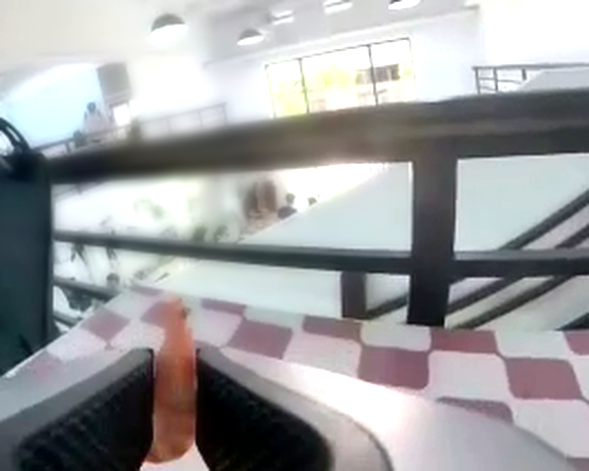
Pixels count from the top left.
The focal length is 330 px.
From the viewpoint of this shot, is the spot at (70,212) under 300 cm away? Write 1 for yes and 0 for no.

0

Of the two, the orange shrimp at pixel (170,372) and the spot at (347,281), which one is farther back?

The spot at (347,281).

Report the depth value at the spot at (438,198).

About 46.6 cm.

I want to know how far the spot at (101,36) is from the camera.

About 375.1 cm.

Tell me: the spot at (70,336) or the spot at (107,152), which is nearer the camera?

The spot at (70,336).

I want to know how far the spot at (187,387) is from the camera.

About 10.2 cm.

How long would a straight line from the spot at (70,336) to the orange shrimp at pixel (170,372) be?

About 50.2 cm.

